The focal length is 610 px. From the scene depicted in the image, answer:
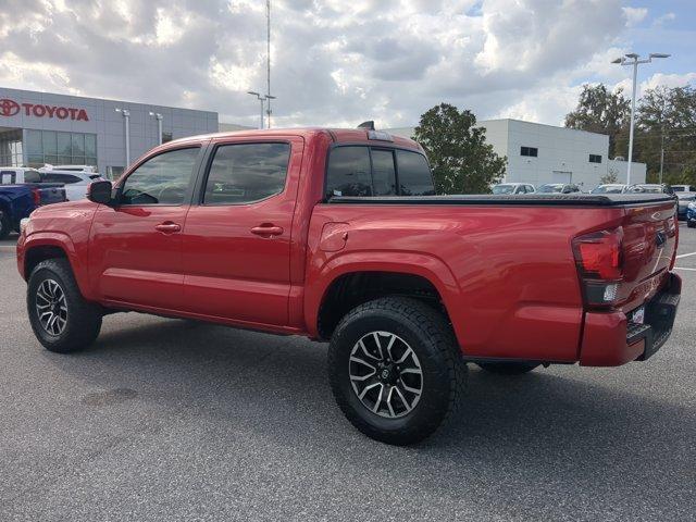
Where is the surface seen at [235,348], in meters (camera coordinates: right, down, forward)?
(-1.03, 0.80, 5.59)

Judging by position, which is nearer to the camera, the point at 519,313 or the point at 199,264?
the point at 519,313

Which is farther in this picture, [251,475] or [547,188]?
[547,188]

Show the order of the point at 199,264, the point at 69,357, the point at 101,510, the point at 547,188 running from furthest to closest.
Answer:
the point at 547,188 → the point at 69,357 → the point at 199,264 → the point at 101,510

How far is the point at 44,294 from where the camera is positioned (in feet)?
17.7

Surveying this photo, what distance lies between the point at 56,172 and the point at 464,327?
17.0 meters

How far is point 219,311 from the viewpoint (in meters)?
4.26

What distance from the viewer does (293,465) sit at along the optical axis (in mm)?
3248

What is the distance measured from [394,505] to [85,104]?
4996 cm

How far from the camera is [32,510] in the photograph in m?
2.79

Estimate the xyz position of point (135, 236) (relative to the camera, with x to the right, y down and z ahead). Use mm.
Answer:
(-1627, -187, 4691)

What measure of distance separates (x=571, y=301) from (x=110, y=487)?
95.0 inches

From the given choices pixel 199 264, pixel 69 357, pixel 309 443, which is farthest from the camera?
pixel 69 357

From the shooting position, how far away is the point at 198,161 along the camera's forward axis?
14.9 ft

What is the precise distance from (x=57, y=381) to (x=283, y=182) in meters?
2.33

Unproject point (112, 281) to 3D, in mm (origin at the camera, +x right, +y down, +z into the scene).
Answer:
(-1870, 160, 4867)

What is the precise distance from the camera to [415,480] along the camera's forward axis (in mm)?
3105

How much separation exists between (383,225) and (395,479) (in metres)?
1.35

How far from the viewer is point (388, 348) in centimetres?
348

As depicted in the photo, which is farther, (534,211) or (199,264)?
(199,264)

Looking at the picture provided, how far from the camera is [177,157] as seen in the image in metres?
4.71

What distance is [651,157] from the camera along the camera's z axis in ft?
247

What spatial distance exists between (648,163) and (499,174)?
6857 cm
